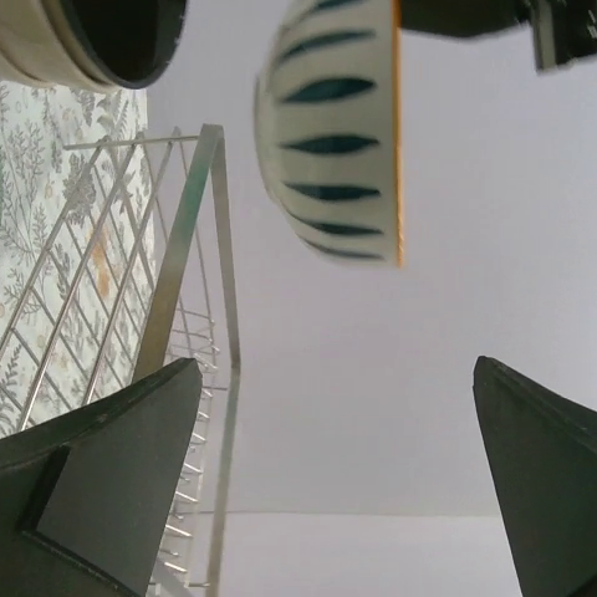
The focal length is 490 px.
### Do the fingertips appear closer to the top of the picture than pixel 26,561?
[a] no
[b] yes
b

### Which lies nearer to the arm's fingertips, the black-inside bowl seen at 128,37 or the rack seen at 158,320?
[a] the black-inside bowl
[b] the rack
b

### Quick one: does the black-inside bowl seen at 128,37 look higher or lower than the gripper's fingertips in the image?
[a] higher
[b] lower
a

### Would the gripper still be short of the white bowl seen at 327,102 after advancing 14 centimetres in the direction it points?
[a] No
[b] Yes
a

